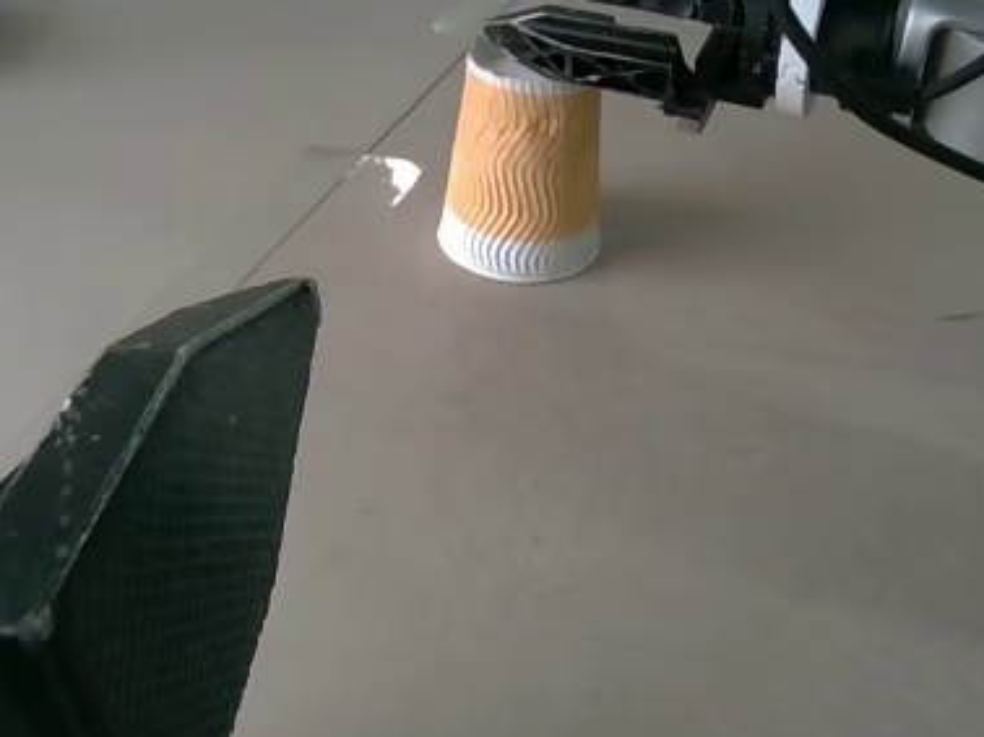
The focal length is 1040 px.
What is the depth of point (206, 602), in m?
0.07
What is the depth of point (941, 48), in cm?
29.9
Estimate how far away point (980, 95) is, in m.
0.30
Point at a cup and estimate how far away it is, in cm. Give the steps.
Location: (524, 191)
Edge pixels: (454, 155), (600, 180)
Apparent size = √((600 − 454)² + (180 − 155)²) = 148 px
Actual size ≈ 5.9 cm
Distance = focal length × actual size ÷ apparent size = 1040 × 5.9 ÷ 148 = 41.5 cm
